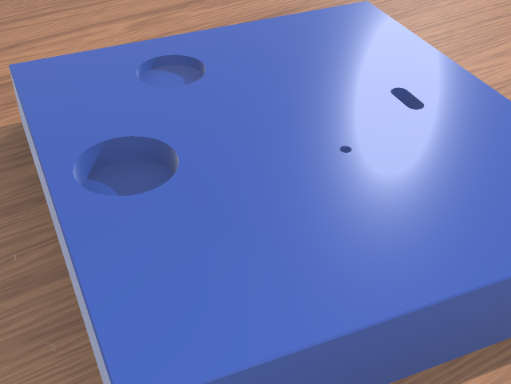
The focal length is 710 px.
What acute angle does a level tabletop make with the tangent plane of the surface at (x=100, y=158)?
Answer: 90 deg
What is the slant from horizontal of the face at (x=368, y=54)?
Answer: 0 deg
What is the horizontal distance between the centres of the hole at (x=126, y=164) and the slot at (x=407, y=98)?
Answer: 108 millimeters
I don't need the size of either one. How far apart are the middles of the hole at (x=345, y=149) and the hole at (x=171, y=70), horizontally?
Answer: 86 millimeters
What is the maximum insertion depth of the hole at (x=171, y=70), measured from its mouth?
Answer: 5 millimeters
